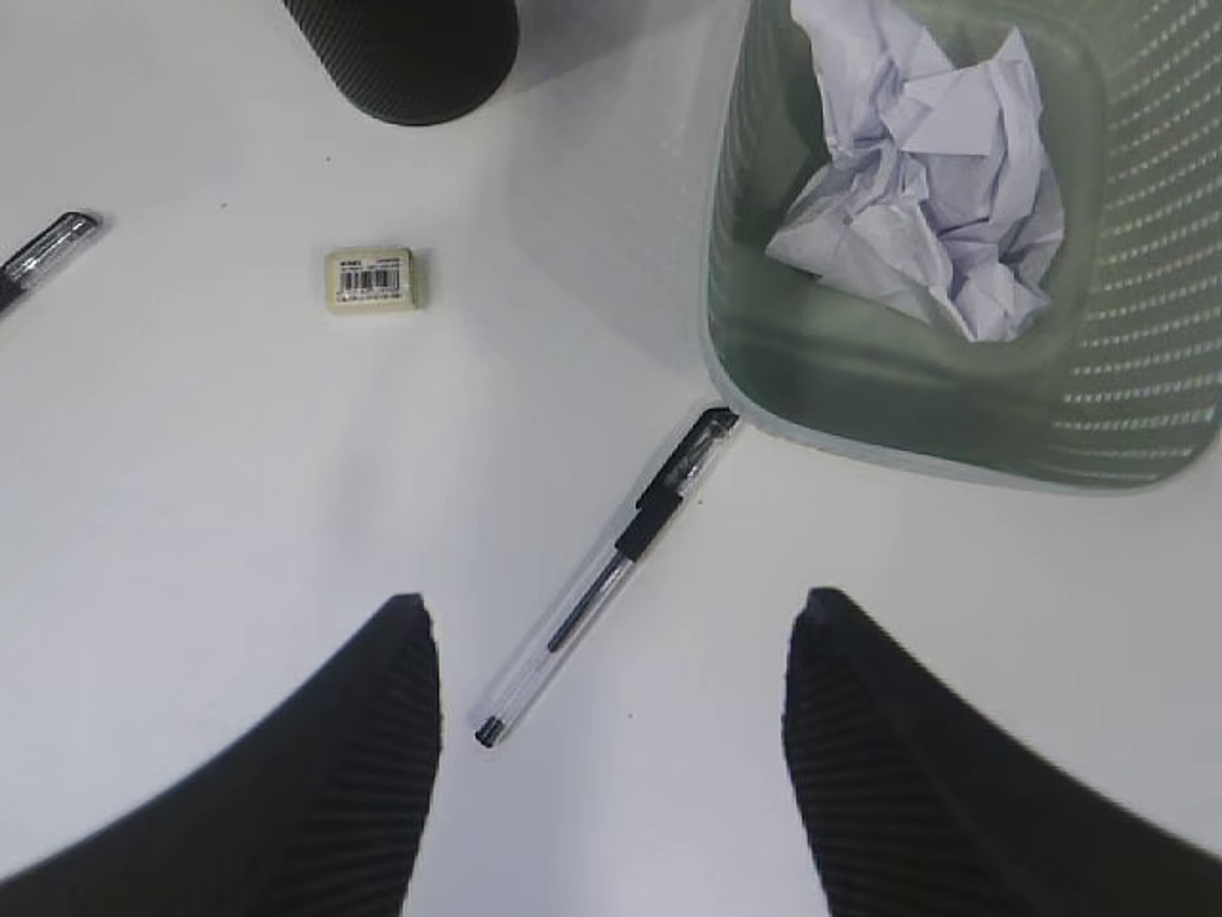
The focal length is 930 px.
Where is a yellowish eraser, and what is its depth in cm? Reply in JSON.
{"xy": [367, 277], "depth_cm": 35.5}
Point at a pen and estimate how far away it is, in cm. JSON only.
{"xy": [579, 610], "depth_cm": 34.8}
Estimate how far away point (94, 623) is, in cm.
35.7
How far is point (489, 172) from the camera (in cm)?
37.1
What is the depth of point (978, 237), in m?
0.311
